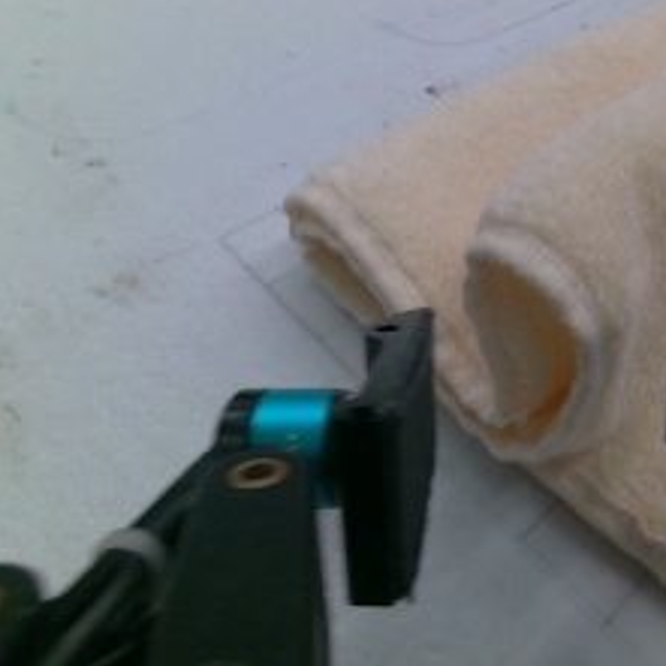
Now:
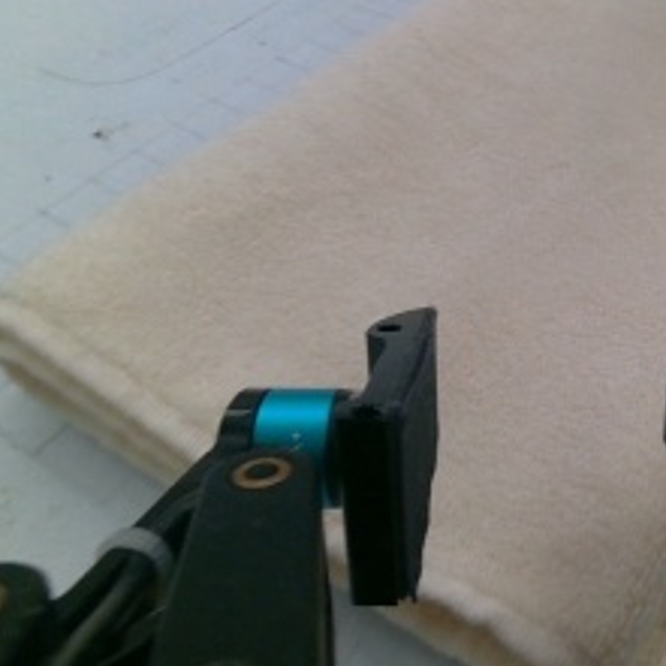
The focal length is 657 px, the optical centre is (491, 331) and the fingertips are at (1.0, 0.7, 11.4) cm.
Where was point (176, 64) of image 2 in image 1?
[501, 35]
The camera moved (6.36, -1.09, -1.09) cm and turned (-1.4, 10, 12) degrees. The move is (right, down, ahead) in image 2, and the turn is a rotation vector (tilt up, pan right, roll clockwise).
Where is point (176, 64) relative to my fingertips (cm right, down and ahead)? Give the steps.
Same point in image 1: (501, 35)
Lens distortion: small
Without the rotation = (501, 35) rotated by (1.4, -10, -12) degrees = (320, 26)
Parallax in x = 320 - 176 = 144 px
Pixels from centre = 320 - 491 = -171 px
Depth = (focal length · move right - pixels from centre · move ahead) / parallax = (657 · 6.36 - (-171) · (-1.09)) / 144 = (4178.52 - 186.39) / 144 = 3992.13 / 144 = 27.7 cm
Right of the camera ≈ -13.4 cm
Down from the camera ≈ -11.4 cm
Offset = (right, down, depth) - fingertips = (-13.4, -11.4, 27.7) - (1.0, 0.7, 11.4) = (-14.4, -12.1, 16.3) cm
Would the fingertips close on that exact spot? no
